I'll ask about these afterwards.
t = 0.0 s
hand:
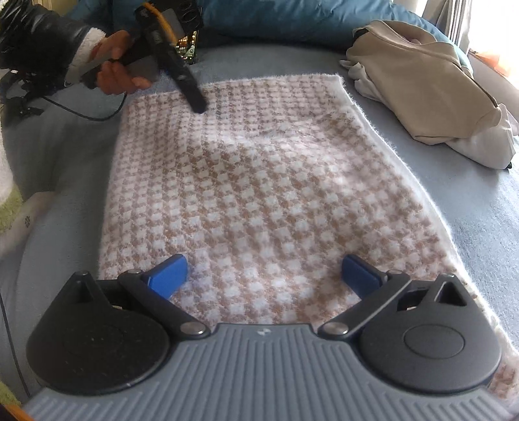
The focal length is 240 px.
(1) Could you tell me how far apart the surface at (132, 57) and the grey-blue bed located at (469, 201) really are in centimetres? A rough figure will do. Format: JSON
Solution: {"estimate_cm": 50}
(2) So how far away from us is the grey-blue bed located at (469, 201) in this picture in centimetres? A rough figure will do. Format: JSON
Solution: {"estimate_cm": 27}
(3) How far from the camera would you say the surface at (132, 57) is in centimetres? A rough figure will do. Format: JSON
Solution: {"estimate_cm": 20}
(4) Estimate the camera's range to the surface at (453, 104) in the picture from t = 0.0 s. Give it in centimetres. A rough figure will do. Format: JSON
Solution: {"estimate_cm": 28}
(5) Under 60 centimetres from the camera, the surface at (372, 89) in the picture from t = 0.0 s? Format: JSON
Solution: {"estimate": true}
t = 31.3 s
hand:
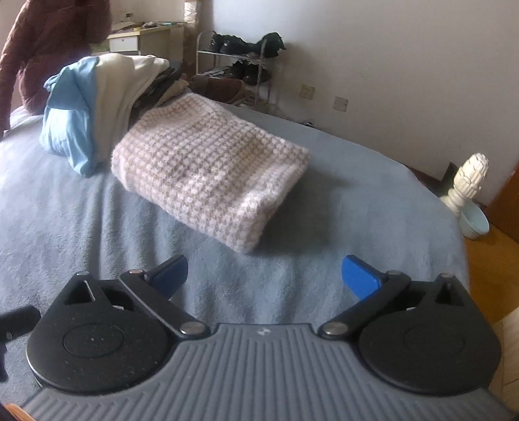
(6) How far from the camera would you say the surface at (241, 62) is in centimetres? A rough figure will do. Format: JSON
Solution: {"estimate_cm": 133}
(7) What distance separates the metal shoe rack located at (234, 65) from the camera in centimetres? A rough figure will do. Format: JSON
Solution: {"estimate_cm": 132}
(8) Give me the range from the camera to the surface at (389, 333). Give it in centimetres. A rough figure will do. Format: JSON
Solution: {"estimate_cm": 5}
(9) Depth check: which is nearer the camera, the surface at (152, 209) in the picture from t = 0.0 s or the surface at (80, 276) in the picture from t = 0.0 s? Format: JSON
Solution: {"estimate": "surface at (80, 276) in the picture from t = 0.0 s"}
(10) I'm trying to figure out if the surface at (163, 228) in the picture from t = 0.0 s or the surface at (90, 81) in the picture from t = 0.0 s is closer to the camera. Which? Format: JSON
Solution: {"estimate": "surface at (163, 228) in the picture from t = 0.0 s"}
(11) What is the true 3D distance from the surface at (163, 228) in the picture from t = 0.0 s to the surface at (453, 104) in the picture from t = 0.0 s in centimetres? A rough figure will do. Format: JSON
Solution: {"estimate_cm": 46}
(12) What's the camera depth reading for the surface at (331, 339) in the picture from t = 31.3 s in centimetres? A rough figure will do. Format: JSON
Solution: {"estimate_cm": 6}
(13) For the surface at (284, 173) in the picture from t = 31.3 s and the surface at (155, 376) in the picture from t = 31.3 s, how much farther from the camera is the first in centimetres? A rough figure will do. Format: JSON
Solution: {"estimate_cm": 27}
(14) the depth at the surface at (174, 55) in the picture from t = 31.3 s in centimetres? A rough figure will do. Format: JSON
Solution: {"estimate_cm": 134}
